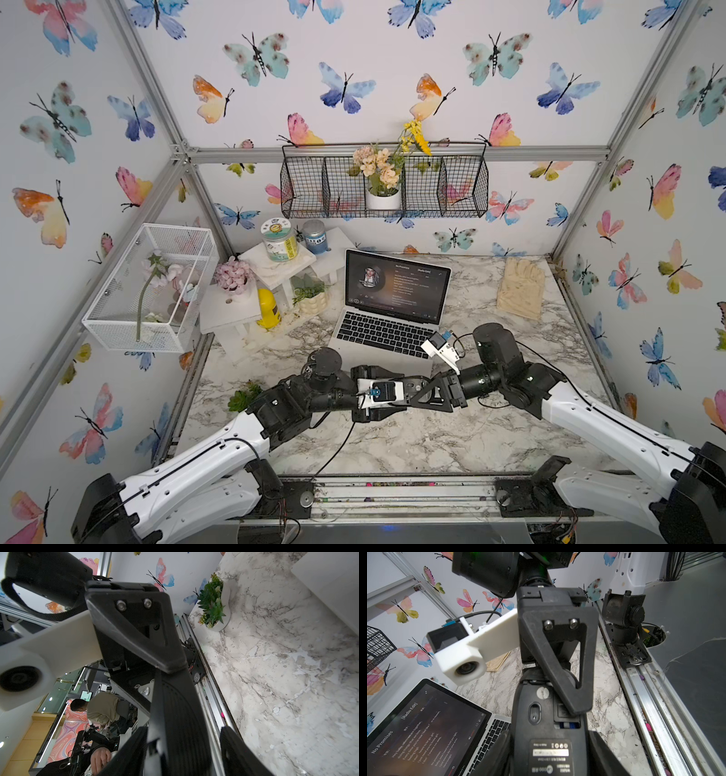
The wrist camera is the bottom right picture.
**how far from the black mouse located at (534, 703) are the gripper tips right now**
Approximately 30 millimetres.

